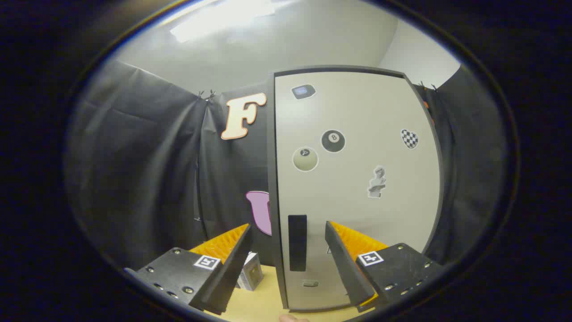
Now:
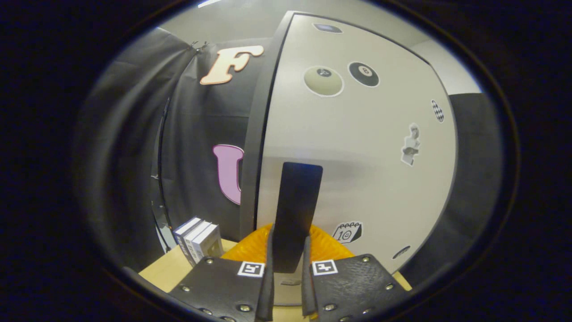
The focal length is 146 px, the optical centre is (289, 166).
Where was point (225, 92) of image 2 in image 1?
[245, 143]
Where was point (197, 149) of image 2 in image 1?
[231, 195]
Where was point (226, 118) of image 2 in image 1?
[251, 168]
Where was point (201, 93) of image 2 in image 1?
[225, 147]
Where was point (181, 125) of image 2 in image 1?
[214, 176]
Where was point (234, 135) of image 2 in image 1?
[260, 182]
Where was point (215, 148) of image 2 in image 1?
[247, 194]
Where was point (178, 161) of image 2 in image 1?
[217, 205]
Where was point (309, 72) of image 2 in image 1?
[295, 155]
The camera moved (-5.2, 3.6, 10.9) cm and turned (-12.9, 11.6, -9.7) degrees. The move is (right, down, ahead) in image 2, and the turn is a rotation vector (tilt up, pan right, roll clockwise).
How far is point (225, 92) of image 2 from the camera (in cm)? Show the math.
In image 1: (245, 143)
Lens distortion: too large to triangulate
Depth ~ 48.8 cm
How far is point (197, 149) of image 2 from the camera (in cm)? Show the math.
In image 1: (231, 195)
Lens distortion: too large to triangulate
Depth ~ 52.0 cm
